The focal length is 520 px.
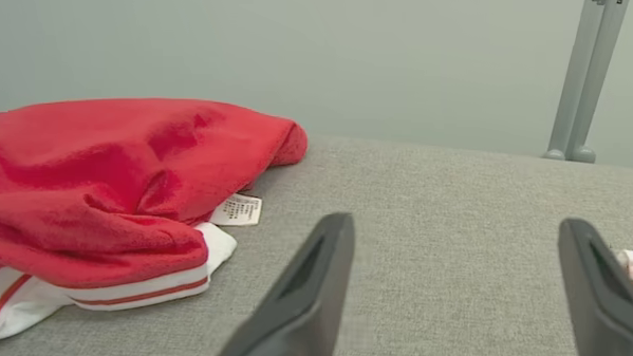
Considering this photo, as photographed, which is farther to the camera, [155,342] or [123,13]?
[123,13]

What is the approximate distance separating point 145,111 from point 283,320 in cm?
27.3

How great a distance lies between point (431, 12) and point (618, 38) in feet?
0.883

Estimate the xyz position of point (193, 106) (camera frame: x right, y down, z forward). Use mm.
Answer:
(-76, -46, 363)

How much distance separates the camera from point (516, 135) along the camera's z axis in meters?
0.738

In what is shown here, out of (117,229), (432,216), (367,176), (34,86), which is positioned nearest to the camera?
(117,229)

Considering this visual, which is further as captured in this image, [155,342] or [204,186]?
[204,186]

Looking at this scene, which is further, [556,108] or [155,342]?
[556,108]

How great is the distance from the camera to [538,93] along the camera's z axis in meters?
0.703

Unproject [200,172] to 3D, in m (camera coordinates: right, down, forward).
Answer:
(-0.064, -0.003, 0.318)

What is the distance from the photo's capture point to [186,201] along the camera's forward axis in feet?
0.993

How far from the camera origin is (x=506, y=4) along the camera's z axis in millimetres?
658

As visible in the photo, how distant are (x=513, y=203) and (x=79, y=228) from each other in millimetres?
264

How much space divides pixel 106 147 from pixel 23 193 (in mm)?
44

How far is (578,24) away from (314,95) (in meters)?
0.380

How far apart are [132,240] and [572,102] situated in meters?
0.654

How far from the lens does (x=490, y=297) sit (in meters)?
0.267

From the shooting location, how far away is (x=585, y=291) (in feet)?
0.252

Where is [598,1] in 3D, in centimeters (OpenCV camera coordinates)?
(37.4, -24.1, 63.9)

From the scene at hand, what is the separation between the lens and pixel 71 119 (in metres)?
0.312

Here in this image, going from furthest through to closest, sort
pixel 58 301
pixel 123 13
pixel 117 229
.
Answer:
pixel 123 13 → pixel 58 301 → pixel 117 229

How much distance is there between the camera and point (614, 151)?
74.0 centimetres

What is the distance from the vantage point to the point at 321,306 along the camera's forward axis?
0.082 metres
